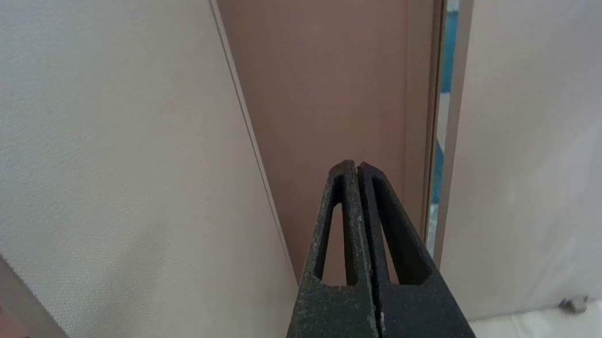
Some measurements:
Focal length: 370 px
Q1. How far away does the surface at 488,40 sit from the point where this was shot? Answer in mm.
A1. approximately 448 mm

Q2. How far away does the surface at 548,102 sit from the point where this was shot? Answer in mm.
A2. approximately 495 mm

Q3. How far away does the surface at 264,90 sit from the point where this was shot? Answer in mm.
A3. approximately 597 mm

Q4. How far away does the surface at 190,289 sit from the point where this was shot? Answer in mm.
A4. approximately 305 mm

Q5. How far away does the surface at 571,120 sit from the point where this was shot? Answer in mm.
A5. approximately 510 mm

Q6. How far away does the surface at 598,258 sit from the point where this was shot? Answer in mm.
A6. approximately 698 mm

